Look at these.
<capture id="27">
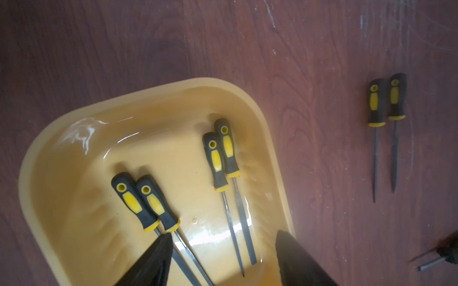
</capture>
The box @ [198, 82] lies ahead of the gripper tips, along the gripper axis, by 2 inches.
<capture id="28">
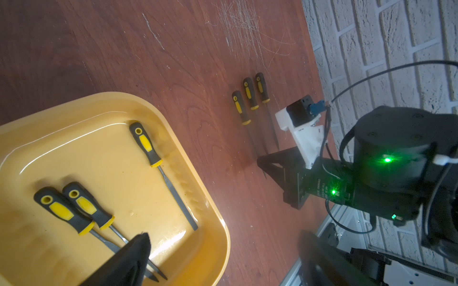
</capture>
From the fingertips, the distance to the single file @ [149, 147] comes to 7 inches.
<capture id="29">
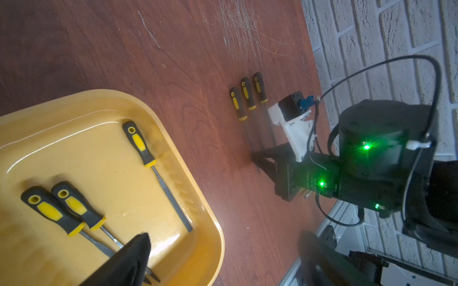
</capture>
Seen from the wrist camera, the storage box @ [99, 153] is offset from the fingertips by 6 inches left.
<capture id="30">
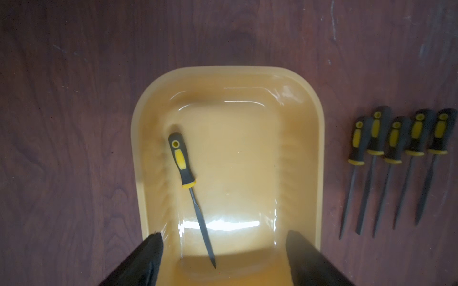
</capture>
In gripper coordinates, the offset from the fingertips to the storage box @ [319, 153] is 3 inches right, 1 inch up and 3 inches forward.
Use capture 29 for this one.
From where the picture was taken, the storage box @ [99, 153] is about 8 inches away.
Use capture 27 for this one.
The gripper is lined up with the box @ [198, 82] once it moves 1 inch left and 3 inches up.
